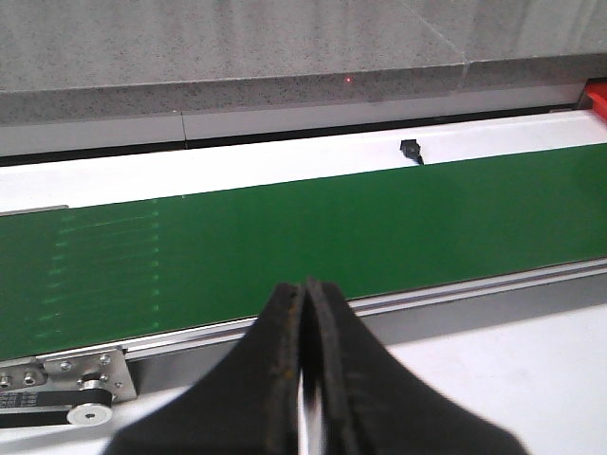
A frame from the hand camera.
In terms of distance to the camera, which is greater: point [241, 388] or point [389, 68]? point [389, 68]
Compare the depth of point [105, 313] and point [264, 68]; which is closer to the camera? point [105, 313]
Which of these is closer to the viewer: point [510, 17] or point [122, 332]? point [122, 332]
